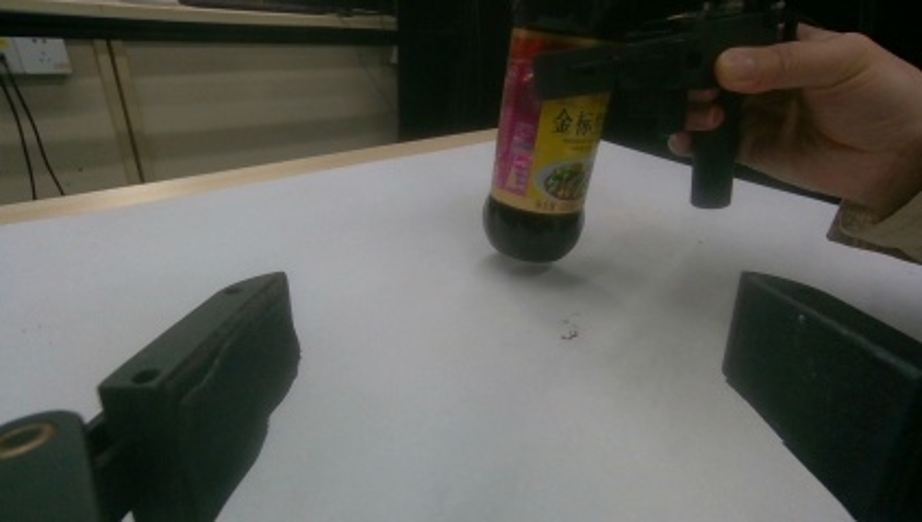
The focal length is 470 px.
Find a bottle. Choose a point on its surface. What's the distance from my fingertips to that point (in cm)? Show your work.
Where the fingertips would meet: pixel (501, 292), depth: about 11.4 cm
Bottle: pixel (549, 135), depth: about 26.1 cm
Forward = object depth - fingertip depth = 26.1 - 11.4 = 14.7 cm
Right of the fingertips: about 3.9 cm
Down from the fingertips: about -7.7 cm
Total distance = sqrt(forward^2 + right^2 + down^2) = sqrt(14.7^2 + 3.9^2 + (-7.7)^2) = 17.0 cm
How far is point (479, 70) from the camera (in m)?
1.435
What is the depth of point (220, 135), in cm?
147.4
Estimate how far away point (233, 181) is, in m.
0.470
